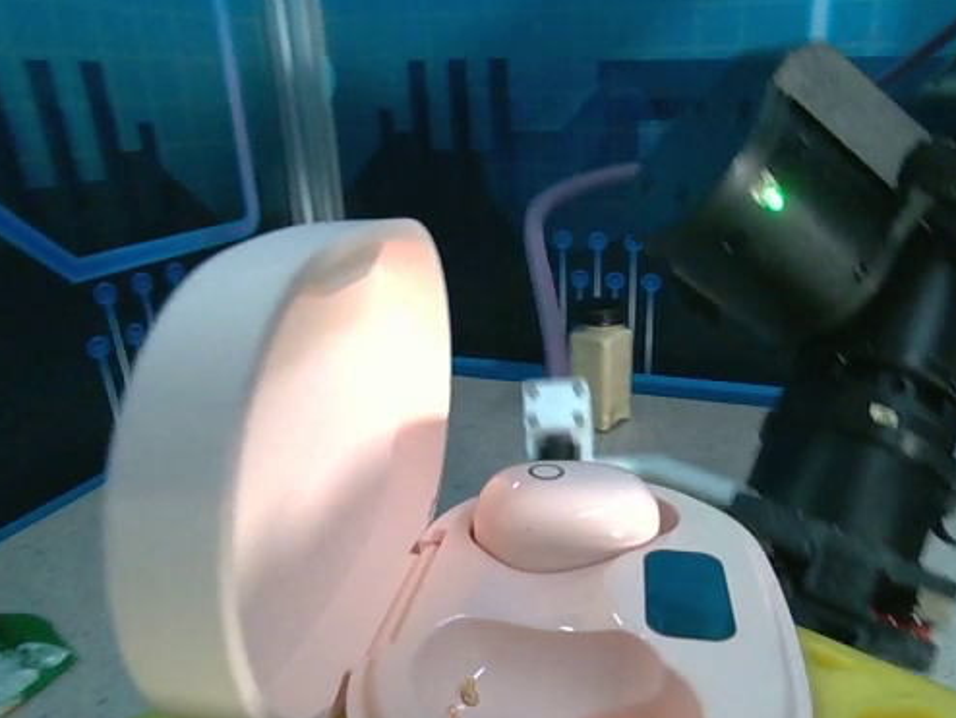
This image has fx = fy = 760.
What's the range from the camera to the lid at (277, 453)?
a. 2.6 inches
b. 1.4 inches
a.
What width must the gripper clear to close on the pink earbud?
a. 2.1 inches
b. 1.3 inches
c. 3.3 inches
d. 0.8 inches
d.
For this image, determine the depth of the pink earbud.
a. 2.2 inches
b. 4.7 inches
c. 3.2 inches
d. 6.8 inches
c.
